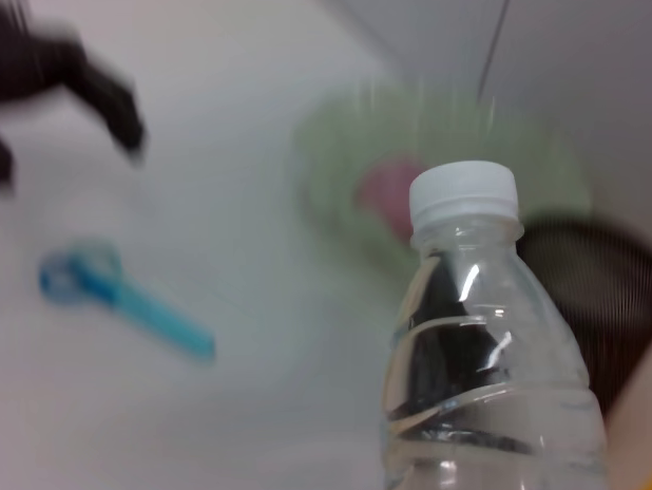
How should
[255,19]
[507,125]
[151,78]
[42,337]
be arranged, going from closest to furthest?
[42,337] < [507,125] < [151,78] < [255,19]

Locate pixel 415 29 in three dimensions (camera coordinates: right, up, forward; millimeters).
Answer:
(90, 218, 651)

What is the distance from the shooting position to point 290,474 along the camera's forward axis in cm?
33.3

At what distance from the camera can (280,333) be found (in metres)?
0.41

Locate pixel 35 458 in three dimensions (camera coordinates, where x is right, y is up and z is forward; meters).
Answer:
(-0.145, -0.107, 0.323)

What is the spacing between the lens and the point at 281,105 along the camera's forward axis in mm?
663

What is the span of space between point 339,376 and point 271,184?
0.21 m

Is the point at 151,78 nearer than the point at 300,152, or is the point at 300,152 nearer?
the point at 300,152

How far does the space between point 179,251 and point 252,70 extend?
32.6cm

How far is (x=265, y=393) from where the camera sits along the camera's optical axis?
14.65 inches

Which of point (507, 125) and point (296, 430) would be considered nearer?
point (296, 430)

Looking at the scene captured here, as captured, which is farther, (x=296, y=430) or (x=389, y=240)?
(x=389, y=240)

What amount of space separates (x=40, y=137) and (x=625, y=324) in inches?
18.84

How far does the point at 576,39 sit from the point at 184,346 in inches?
13.93

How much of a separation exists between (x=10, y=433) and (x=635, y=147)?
42.7 cm

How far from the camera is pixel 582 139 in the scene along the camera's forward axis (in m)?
0.48

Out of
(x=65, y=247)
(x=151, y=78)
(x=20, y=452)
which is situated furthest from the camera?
(x=151, y=78)

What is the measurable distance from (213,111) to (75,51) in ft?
0.81

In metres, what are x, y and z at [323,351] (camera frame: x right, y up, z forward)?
(-0.002, -0.067, 0.403)

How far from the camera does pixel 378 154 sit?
54.0 cm

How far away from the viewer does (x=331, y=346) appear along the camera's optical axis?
408 millimetres

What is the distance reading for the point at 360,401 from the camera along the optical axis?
376 millimetres

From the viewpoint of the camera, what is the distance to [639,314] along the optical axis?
1.102 feet
